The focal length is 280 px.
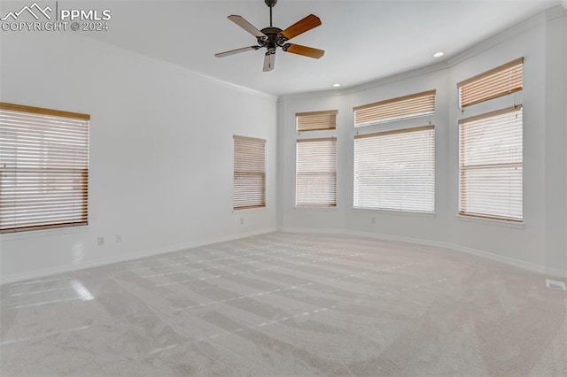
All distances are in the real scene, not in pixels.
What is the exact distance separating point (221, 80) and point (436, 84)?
395 centimetres

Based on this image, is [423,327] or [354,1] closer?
[423,327]

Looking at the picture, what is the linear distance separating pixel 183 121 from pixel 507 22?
4946mm

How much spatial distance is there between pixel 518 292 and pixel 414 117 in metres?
3.37

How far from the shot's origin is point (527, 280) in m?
3.31

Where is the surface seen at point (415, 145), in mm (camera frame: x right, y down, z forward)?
(2479, -810, 5316)

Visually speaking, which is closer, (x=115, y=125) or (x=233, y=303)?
(x=233, y=303)

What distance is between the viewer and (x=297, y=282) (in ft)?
10.8

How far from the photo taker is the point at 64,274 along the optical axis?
3.55 metres

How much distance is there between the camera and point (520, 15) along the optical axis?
11.6 ft

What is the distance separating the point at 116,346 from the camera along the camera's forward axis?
2.00m

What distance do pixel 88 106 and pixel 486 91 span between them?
577 cm

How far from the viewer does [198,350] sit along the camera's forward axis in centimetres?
196

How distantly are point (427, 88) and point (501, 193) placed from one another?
2.24m

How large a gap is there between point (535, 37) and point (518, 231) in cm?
253

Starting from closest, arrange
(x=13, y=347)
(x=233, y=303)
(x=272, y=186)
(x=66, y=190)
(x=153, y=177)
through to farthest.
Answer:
(x=13, y=347), (x=233, y=303), (x=66, y=190), (x=153, y=177), (x=272, y=186)

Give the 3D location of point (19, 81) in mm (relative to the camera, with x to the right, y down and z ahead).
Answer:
(-3125, -1266, 3346)

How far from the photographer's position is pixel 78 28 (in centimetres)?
360

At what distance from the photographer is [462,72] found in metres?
4.62

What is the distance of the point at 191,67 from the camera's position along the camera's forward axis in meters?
4.87

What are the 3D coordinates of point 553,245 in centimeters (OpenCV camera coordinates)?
(333, 71, 349)

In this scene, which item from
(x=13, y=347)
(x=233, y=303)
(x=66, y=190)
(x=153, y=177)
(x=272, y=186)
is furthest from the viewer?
(x=272, y=186)

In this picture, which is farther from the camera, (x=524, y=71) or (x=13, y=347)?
(x=524, y=71)
